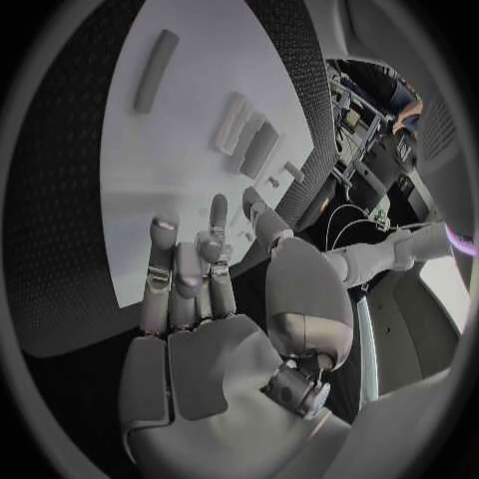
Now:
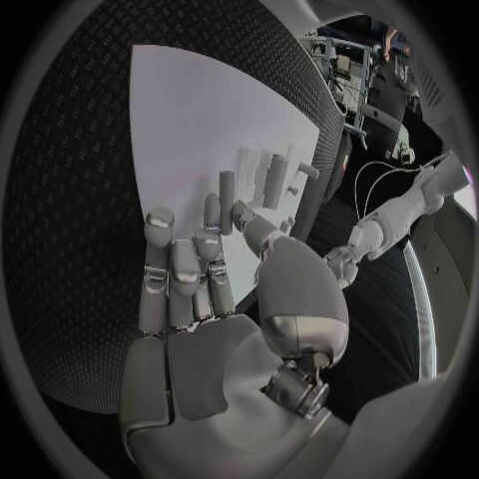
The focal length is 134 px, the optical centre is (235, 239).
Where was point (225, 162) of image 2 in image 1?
[215, 92]
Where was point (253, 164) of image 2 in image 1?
[243, 116]
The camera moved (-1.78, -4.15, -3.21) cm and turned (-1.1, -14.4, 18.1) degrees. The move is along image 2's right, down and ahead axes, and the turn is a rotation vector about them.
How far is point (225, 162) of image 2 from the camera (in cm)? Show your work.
In image 1: (215, 92)
Lens distortion: too large to triangulate
Depth ≈ 13.6 cm
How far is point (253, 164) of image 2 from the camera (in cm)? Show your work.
In image 1: (243, 116)
Lens distortion: too large to triangulate
Depth ≈ 15.5 cm
